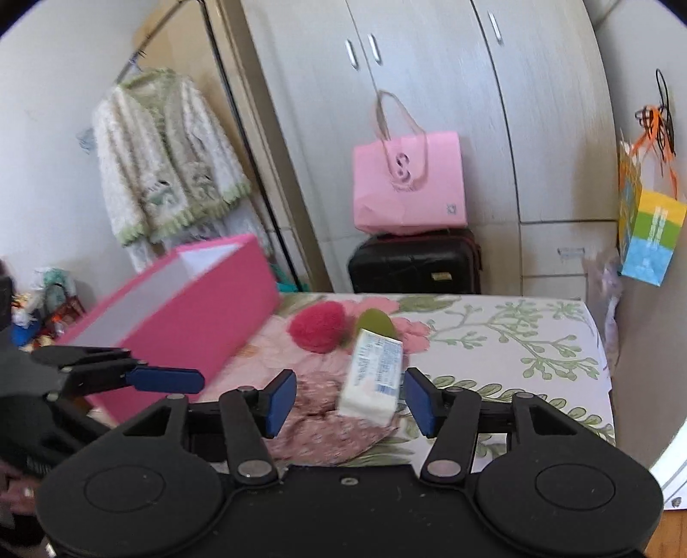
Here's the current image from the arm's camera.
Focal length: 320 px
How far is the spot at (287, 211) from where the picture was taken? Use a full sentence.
From the viewpoint of this photo, the spot at (287, 211) is 1.261 m away.
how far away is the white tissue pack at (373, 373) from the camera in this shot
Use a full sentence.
The estimated depth of the white tissue pack at (373, 373) from the camera is 0.241 m.
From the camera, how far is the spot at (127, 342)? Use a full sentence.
In this image, the depth of the spot at (127, 342) is roughly 0.246 m.
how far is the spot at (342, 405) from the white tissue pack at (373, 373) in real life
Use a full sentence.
Measured point to point, the white tissue pack at (373, 373) and the spot at (342, 405) are 0.035 m apart.
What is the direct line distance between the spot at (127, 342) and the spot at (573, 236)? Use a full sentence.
The spot at (573, 236) lies at a distance from the spot at (127, 342) of about 1.076 m.
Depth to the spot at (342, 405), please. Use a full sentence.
The picture puts the spot at (342, 405) at a depth of 0.228 m.
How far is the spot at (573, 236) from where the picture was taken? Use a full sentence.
As far as I can tell, the spot at (573, 236) is 0.791 m from the camera.
